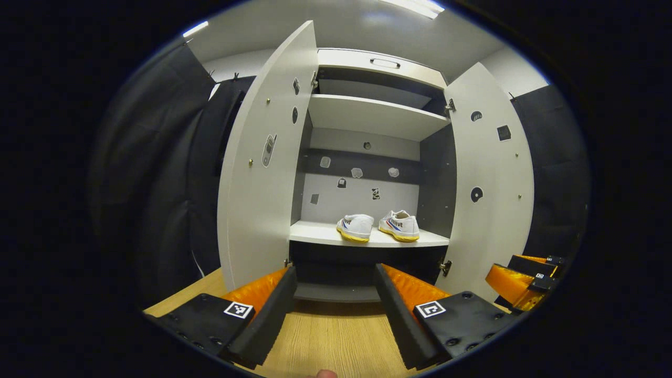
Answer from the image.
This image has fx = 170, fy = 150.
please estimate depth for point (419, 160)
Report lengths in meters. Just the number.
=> 0.692
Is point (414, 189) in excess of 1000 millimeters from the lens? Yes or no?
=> no
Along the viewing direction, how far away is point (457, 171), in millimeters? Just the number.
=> 413
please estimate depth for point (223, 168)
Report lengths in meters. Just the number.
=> 0.150
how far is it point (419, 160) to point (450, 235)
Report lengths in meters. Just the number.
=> 0.415
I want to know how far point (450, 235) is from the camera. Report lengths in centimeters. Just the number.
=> 42.4
